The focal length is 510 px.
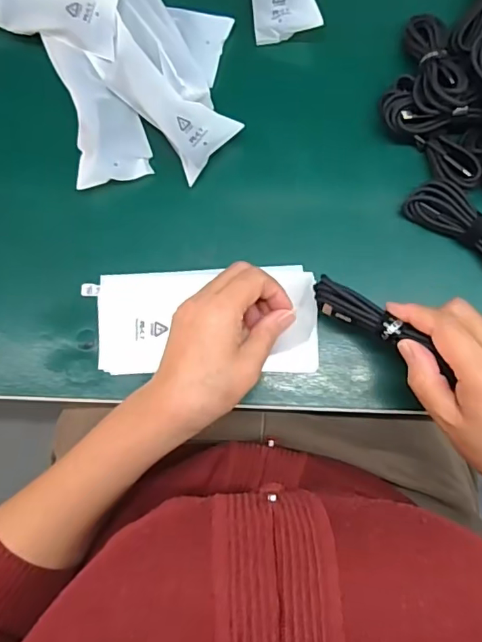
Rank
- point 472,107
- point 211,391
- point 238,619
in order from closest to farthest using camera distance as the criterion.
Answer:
point 238,619 < point 211,391 < point 472,107

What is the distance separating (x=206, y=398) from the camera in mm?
326

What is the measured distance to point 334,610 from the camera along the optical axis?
222 millimetres

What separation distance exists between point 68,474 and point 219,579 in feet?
0.479

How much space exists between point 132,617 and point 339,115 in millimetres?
382

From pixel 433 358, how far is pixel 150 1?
1.151ft

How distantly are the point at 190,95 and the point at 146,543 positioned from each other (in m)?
0.312

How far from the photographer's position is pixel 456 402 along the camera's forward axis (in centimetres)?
31.9

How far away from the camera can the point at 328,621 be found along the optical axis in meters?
0.218

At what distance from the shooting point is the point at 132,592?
0.744 feet

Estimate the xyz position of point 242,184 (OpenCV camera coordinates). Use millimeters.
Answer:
(1, -116, 421)

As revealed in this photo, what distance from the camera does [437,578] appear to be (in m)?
0.232

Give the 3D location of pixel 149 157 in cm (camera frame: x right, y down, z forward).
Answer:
(-7.6, -13.7, 41.8)

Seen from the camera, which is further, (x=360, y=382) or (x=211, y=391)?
(x=360, y=382)

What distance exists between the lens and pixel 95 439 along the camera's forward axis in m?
0.342

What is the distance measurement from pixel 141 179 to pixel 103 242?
0.061 metres

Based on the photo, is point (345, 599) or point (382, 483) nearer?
point (345, 599)

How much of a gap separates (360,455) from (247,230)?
0.212 m

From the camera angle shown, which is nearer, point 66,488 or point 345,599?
point 345,599

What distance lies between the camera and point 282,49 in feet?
1.416

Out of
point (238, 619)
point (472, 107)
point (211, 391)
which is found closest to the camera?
point (238, 619)

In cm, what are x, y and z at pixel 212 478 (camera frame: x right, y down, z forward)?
(-2.0, 11.1, 37.6)

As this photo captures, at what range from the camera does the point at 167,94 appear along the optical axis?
15.32 inches
